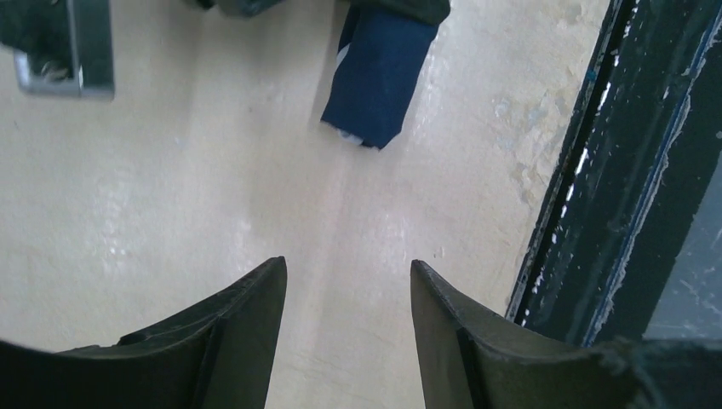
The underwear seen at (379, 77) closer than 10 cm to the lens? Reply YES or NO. NO
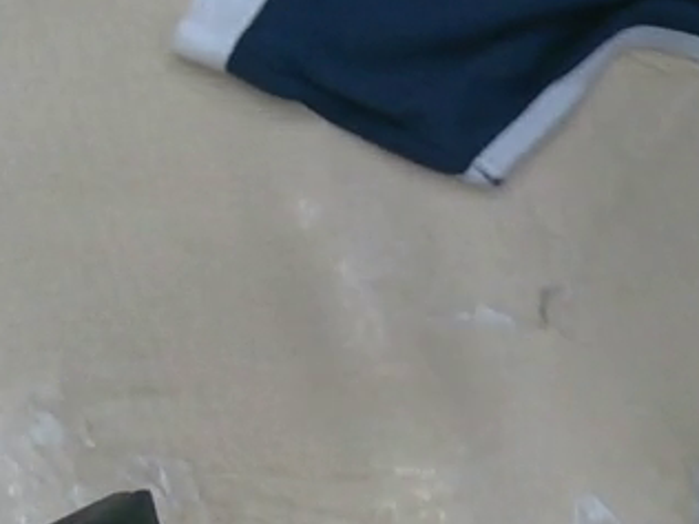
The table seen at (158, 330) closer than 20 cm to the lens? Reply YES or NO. NO
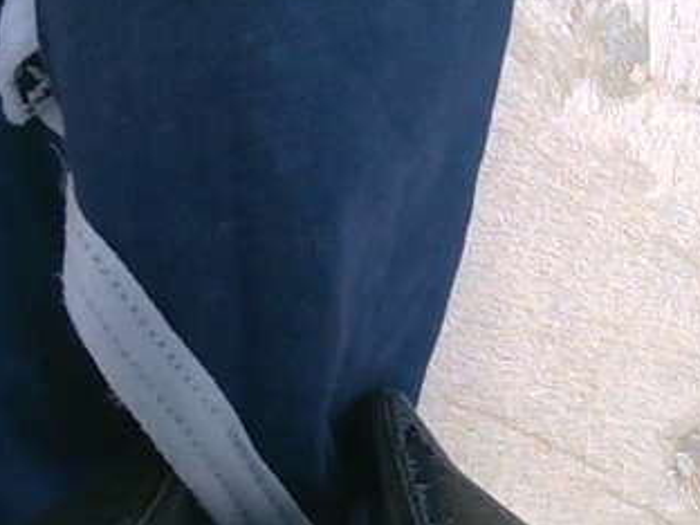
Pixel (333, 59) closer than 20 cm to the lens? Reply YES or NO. YES
